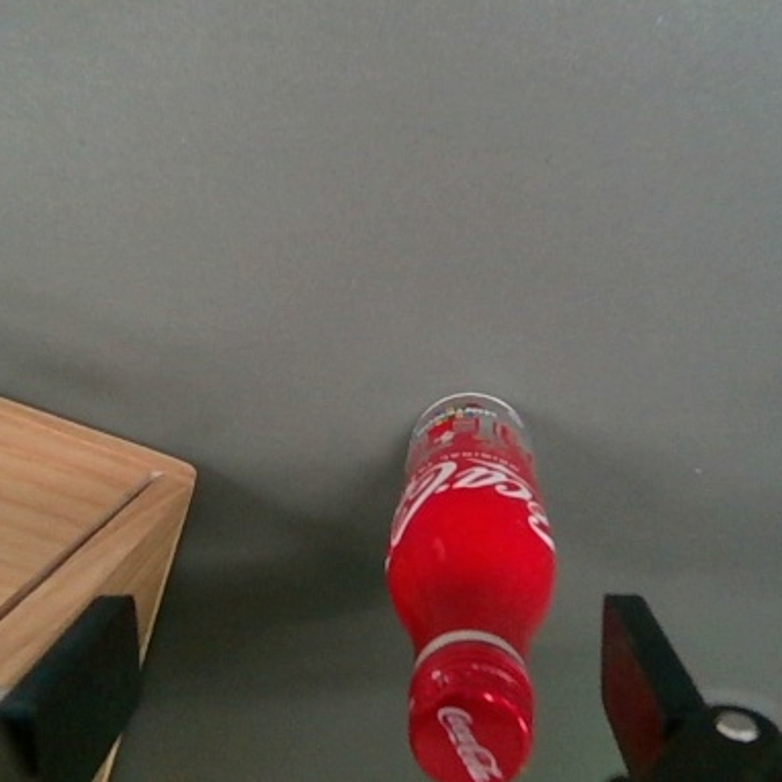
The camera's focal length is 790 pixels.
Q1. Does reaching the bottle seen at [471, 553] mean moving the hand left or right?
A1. For the bottle seen at [471, 553], it's right.

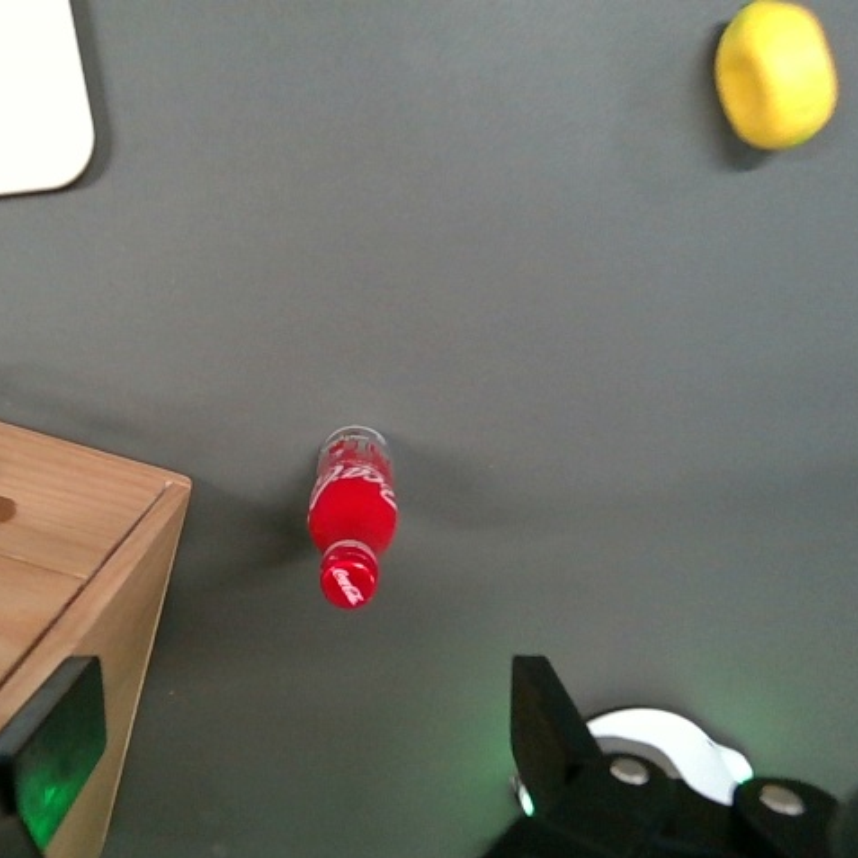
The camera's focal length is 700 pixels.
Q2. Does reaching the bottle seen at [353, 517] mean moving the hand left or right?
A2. For the bottle seen at [353, 517], it's right.

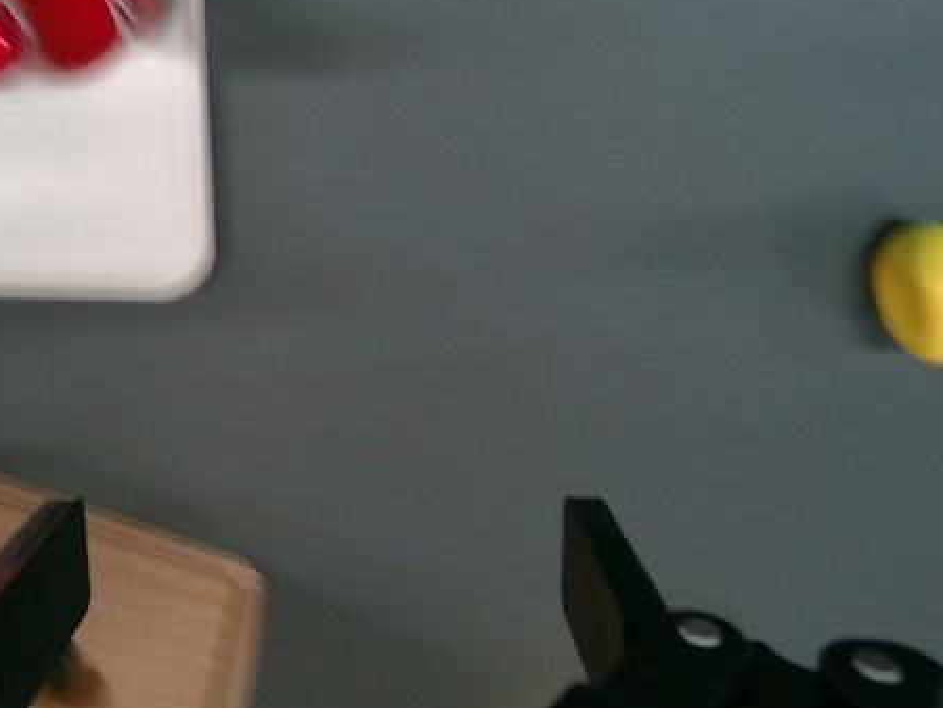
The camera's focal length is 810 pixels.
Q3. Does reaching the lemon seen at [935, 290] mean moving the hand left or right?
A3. For the lemon seen at [935, 290], it's right.

